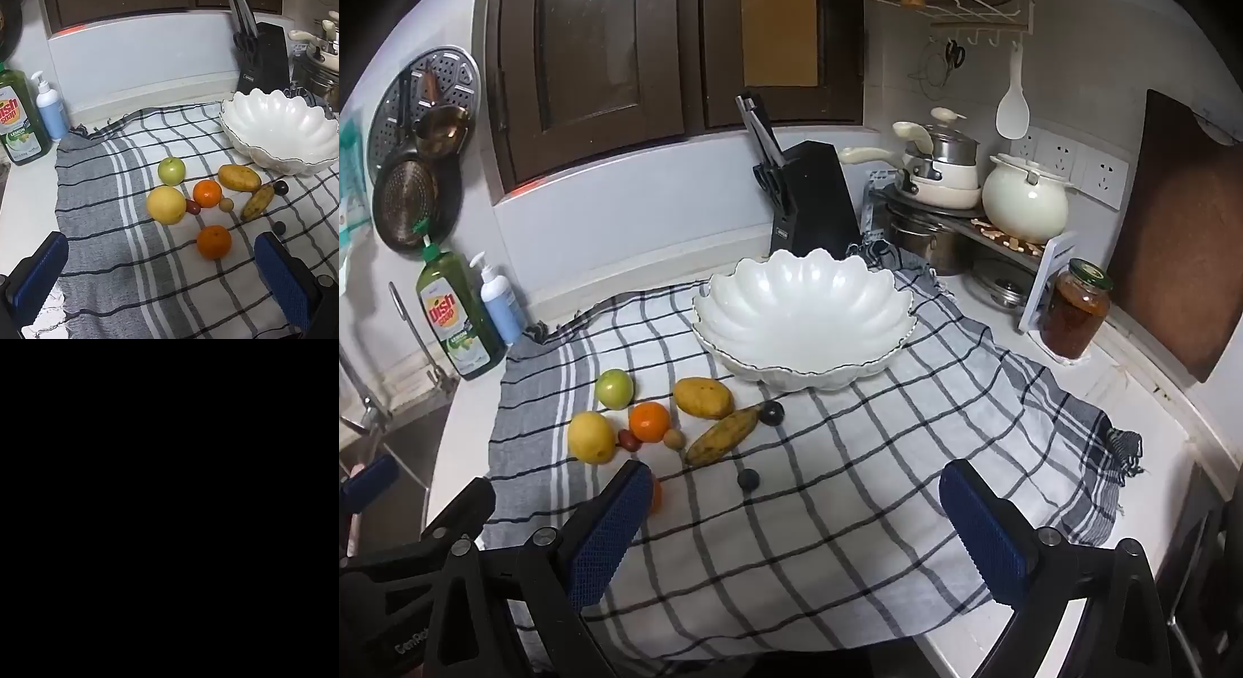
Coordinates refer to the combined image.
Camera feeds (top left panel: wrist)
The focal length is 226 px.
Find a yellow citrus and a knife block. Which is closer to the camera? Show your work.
Yellow citrus: pixel (166, 205), depth ≈ 31.1 cm
Knife block: pixel (264, 59), depth ≈ 50.4 cm
Compare the depths: 31.1 < 50.4
Answer: yellow citrus
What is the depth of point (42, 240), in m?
0.333
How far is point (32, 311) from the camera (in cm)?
6.2
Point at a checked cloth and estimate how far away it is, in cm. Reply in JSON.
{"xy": [164, 268], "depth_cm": 28.8}
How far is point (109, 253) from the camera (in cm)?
31.0
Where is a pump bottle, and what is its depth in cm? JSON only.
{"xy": [52, 110], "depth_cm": 47.1}
